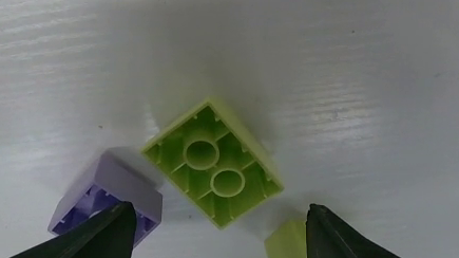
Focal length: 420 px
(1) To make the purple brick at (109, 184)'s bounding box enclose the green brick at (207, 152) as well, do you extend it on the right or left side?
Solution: Right.
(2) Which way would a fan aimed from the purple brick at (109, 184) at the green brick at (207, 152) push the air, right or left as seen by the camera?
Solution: Right.
